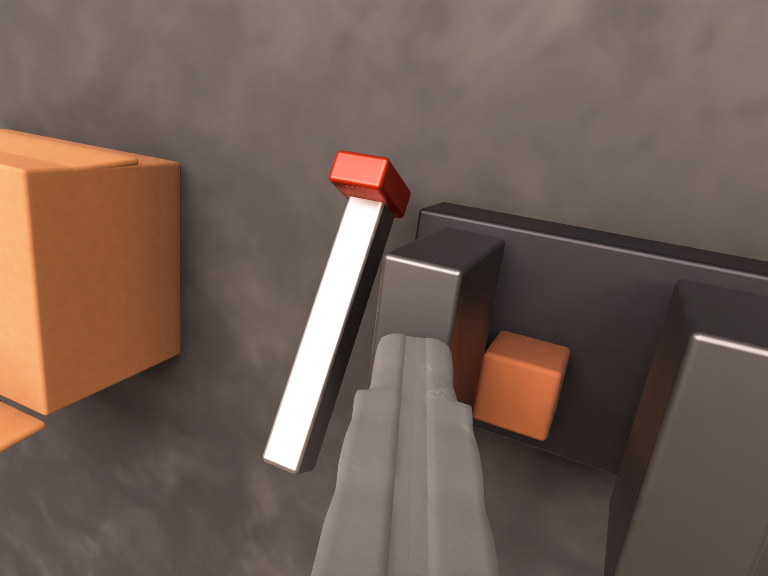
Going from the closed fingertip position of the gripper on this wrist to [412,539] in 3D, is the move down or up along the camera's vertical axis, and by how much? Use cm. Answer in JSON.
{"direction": "down", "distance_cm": 1.7}

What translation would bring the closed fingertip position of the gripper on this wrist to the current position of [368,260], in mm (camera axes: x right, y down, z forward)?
(-15, -33, 39)

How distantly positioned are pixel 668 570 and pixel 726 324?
0.208 feet

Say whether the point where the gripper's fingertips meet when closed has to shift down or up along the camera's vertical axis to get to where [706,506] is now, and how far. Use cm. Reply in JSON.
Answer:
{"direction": "down", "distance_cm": 2.9}

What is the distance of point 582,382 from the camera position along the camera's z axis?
0.691ft

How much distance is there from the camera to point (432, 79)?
0.236m

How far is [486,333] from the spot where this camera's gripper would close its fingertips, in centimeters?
6.0

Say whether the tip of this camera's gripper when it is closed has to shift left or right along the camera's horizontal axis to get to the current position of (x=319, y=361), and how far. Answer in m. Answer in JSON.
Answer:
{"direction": "left", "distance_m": 0.032}

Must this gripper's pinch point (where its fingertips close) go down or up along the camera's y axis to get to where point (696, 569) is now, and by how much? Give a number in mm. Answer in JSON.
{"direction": "down", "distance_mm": 47}

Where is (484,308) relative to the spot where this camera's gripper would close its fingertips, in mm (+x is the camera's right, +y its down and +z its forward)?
(29, -15, 34)

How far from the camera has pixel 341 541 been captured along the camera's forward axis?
3.24 inches

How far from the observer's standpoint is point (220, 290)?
1.039 ft

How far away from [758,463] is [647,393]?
0.046 m

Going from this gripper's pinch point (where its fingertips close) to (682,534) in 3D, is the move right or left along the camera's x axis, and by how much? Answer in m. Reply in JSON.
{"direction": "right", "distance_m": 0.064}

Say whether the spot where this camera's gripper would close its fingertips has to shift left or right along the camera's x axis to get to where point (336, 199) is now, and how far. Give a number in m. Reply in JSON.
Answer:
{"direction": "left", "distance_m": 0.032}

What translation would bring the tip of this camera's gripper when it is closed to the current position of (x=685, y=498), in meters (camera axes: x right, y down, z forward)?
(0.064, 0.028, -0.037)

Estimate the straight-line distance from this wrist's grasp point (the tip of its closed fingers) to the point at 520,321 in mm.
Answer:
67

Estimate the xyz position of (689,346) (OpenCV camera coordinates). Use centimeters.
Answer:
(6.9, 1.3, 12.2)

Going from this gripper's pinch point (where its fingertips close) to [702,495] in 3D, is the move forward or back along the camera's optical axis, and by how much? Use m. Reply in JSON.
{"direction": "back", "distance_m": 0.039}

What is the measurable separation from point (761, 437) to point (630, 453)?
54 mm
